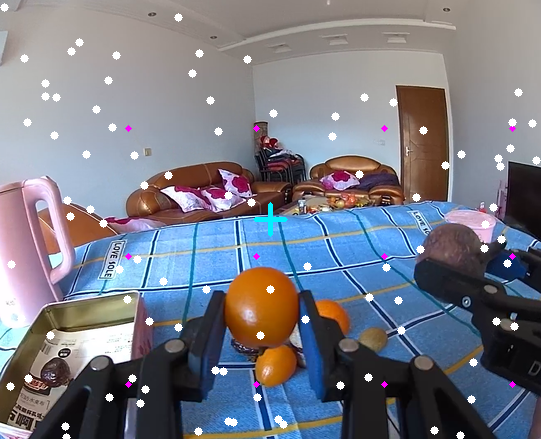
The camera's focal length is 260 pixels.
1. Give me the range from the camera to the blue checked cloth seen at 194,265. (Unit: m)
0.39
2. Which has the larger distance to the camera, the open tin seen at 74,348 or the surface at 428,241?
open tin seen at 74,348
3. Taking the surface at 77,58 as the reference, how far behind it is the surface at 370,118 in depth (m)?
2.22
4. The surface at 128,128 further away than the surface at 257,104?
No
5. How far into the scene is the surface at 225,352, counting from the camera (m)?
0.22
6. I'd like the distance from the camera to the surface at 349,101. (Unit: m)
3.81
